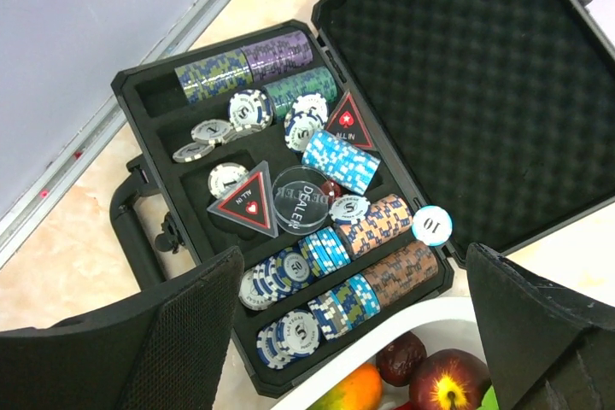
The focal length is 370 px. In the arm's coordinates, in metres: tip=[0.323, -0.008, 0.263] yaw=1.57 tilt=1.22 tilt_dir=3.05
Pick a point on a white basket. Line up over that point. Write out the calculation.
White basket: at (427, 320)
Spot straight below the gripper: (306, 297)
Offset right in the image ≈ 0.072 m
Offset up in the image ≈ -0.023 m
Image right, in the arm's axes = (cos(yaw), sin(yaw)) = (cos(1.57), sin(1.57)) = (0.001, 1.000)
Image up, in the arm's axes = (-sin(yaw), cos(yaw)) = (-1.000, 0.001)
Move = offset right × image right + offset up × image up = 0.072 × (0.001, 1.000) + (-0.023) × (-1.000, 0.001) = (0.023, 0.072) m
Goal = tip + move = (0.323, -0.008) + (0.023, 0.072) = (0.346, 0.064) m
Length of the move = √(0.023² + 0.072²) = 0.076 m
Lined up already (within 0.02 m)? 0.076 ≥ 0.02, so no
